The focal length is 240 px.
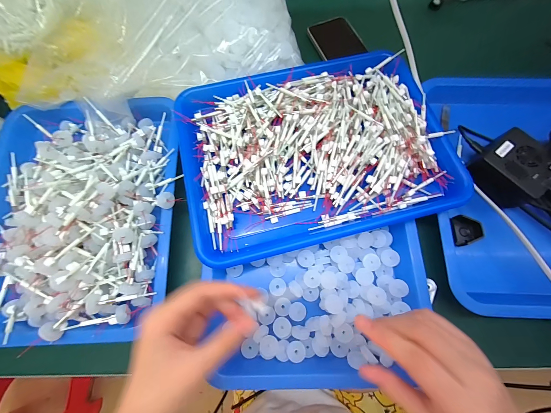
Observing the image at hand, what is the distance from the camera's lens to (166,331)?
0.18 meters

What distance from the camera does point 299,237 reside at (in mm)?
295

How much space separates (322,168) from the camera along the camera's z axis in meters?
0.30

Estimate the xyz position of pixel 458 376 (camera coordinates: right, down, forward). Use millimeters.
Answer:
(119, 111, 156)

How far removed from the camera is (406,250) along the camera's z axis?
29.3 cm

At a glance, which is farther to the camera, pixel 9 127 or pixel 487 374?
pixel 9 127

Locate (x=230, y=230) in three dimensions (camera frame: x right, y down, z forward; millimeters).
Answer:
(-56, 31, 300)

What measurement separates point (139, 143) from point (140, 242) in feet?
0.47

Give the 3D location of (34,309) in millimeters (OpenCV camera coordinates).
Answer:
(-278, 119, 276)

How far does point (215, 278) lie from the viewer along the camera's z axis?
292 mm

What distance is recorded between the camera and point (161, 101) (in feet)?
1.20

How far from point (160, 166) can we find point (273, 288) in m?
0.23

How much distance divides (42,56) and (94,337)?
0.38 metres

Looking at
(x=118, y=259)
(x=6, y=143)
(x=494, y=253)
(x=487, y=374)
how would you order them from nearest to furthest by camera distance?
(x=487, y=374), (x=118, y=259), (x=494, y=253), (x=6, y=143)

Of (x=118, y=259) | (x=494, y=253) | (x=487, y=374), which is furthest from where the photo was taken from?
(x=494, y=253)

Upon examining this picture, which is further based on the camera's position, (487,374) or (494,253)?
(494,253)

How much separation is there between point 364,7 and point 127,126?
1.579 ft

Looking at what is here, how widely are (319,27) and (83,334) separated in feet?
1.88

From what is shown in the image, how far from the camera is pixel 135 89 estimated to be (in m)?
0.32

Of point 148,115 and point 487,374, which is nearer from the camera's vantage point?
point 487,374

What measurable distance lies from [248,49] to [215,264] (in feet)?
0.94

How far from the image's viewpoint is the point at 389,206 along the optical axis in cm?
29.0

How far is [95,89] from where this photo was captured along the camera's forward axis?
332mm
